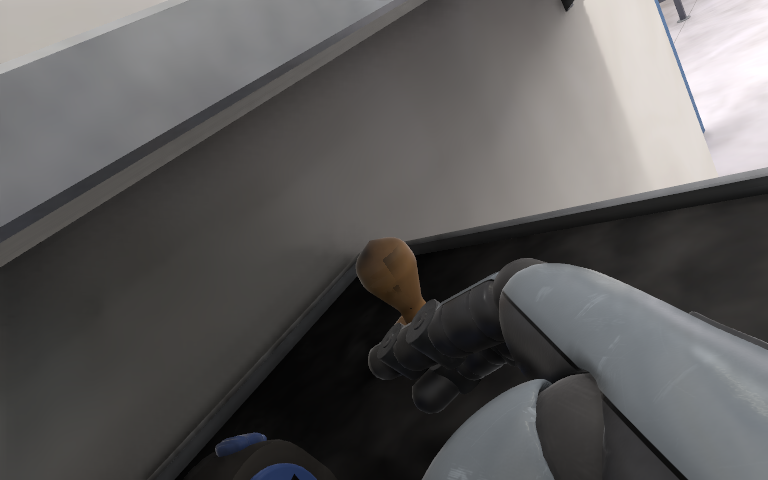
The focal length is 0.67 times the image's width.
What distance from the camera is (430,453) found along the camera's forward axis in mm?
233

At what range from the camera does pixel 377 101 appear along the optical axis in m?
0.543

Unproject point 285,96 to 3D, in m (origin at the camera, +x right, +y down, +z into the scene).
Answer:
(-0.087, -0.127, 0.463)

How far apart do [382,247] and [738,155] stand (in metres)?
2.348

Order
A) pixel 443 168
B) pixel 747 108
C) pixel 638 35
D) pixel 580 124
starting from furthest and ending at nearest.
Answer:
1. pixel 747 108
2. pixel 638 35
3. pixel 580 124
4. pixel 443 168

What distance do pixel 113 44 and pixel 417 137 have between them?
1.607ft

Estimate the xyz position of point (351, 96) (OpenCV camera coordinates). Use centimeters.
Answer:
(-3.2, -14.2, 51.8)

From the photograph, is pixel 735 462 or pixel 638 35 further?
pixel 638 35

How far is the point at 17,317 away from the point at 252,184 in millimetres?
185

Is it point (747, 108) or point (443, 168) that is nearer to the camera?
point (443, 168)

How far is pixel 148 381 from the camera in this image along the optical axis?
1.152 ft

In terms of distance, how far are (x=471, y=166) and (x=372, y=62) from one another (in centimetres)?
17.9

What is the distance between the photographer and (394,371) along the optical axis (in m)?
0.197

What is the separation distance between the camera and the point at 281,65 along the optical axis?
12.9cm

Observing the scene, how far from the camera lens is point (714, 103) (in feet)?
8.533

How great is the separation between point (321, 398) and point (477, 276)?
0.415 feet

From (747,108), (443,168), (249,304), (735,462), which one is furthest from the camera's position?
(747,108)

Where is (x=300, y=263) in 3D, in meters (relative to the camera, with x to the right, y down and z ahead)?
(-0.072, 0.020, 0.448)

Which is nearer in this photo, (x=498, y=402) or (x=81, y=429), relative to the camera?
(x=498, y=402)

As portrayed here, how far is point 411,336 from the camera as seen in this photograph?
174 mm

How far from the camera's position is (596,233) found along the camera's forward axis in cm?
31.2

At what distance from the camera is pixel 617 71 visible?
1015 millimetres

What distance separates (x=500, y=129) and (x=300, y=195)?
0.347 metres
